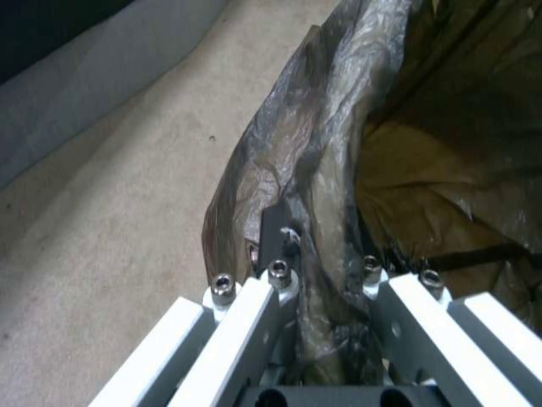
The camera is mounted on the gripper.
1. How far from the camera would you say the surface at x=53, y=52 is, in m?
0.559 m
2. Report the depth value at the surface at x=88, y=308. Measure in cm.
42.9 cm
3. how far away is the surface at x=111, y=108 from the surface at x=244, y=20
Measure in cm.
58.8 cm
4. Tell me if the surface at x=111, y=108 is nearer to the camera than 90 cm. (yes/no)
yes
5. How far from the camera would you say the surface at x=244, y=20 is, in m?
1.068 m
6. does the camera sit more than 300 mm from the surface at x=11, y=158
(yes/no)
yes
